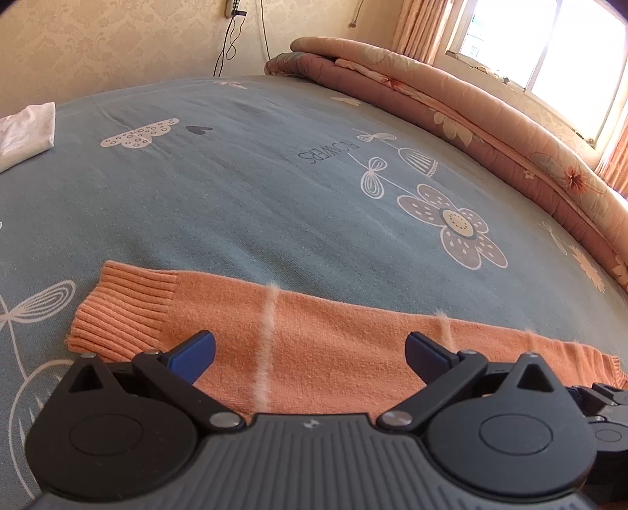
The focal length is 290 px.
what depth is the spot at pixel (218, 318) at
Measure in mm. approximately 174 mm
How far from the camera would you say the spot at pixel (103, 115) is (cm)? approximately 36.9 cm
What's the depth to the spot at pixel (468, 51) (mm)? approximately 1623 mm
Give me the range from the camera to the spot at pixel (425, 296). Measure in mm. approximately 245 mm
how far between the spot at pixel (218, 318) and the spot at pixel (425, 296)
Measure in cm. approximately 17.5 cm
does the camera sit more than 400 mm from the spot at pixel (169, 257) no
